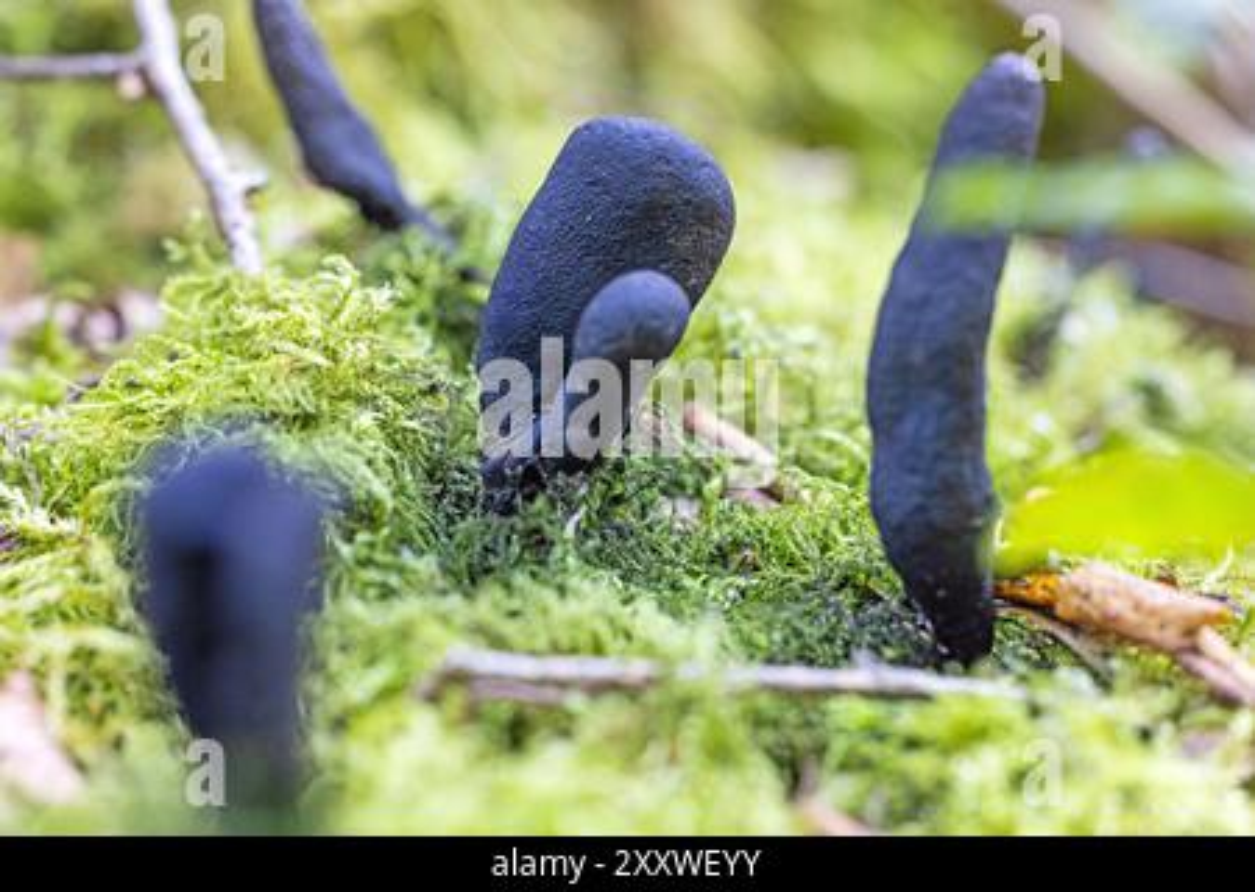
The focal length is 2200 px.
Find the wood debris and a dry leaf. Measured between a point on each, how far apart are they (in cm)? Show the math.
Wood debris: pixel (648, 673), depth ≈ 21.6 cm
Dry leaf: pixel (1136, 609), depth ≈ 23.9 cm
Gap across the image ≈ 5.3 cm
Depth gap = 23.9 − 21.6 = 2.3 cm
Distance = √(gap across the image² + depth gap²) = √(5.3² + 2.3²) = 5.8 cm
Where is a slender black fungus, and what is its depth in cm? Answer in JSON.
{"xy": [946, 377], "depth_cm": 22.4}
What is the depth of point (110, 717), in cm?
22.2
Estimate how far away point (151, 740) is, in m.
0.22
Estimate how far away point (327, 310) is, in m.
0.28
